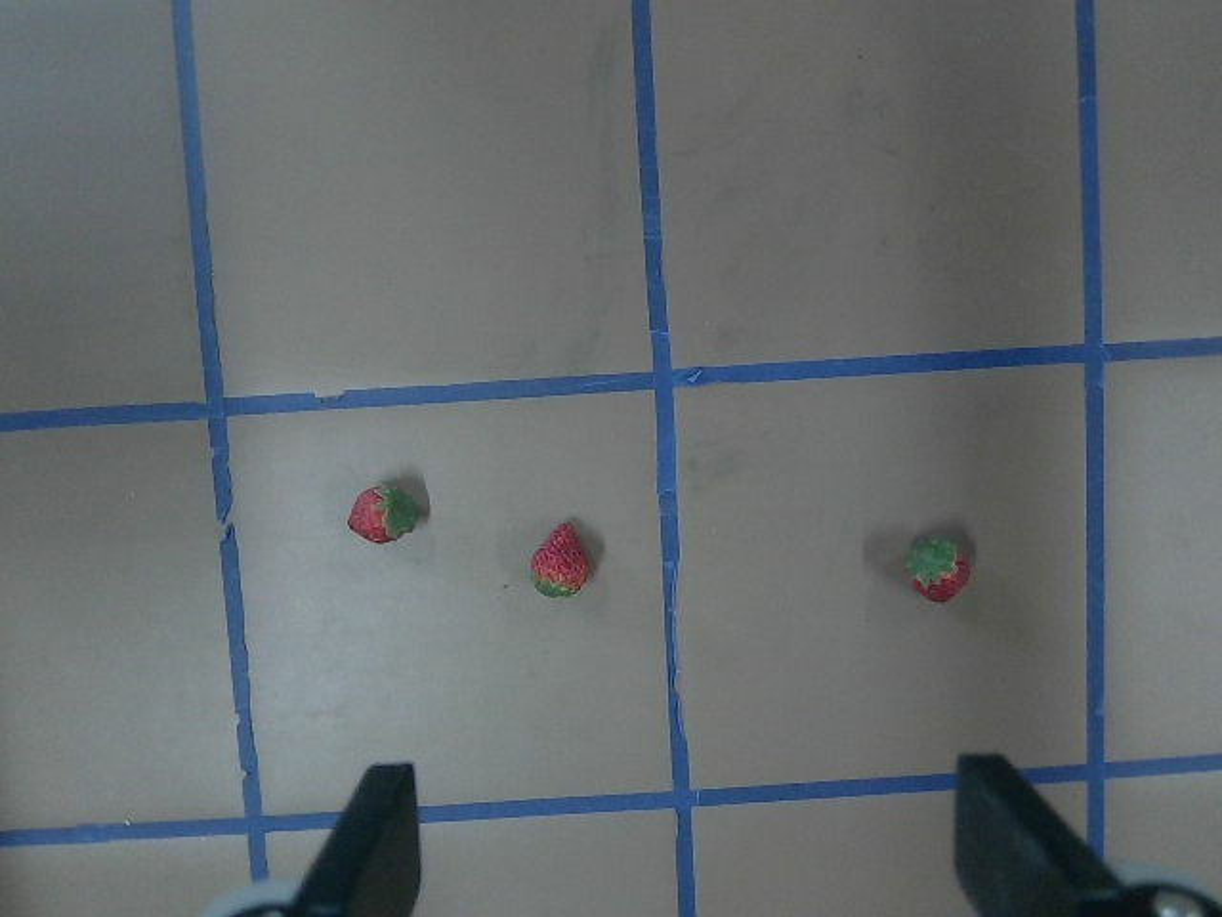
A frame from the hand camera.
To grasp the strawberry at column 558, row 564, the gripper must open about 3.4cm.
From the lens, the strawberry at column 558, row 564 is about 46.8cm away.
